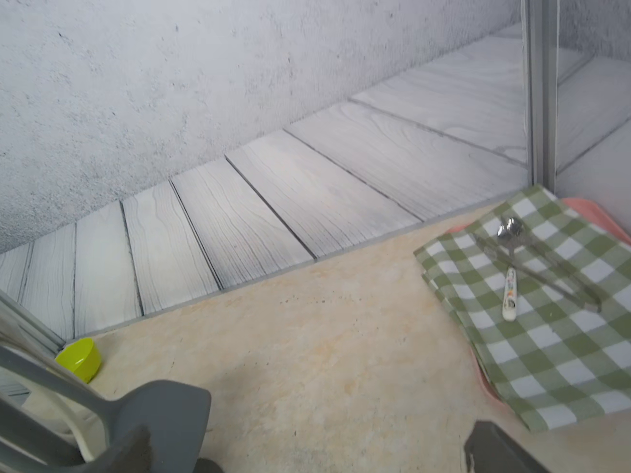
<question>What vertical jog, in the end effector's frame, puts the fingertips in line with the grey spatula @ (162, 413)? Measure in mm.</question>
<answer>down: 190 mm</answer>
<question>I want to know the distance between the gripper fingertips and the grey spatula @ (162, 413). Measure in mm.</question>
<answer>about 285 mm</answer>
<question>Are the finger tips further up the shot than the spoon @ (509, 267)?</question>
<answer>no</answer>
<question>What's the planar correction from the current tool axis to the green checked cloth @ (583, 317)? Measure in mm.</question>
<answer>right: 291 mm / down: 136 mm</answer>
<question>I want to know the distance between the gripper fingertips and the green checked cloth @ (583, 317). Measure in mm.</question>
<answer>about 391 mm</answer>
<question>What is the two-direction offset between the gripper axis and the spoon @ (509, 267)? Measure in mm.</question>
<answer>right: 255 mm / down: 130 mm</answer>
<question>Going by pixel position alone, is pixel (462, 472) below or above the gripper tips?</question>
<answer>below</answer>
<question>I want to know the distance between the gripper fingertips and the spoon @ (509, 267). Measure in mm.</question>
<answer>about 423 mm</answer>
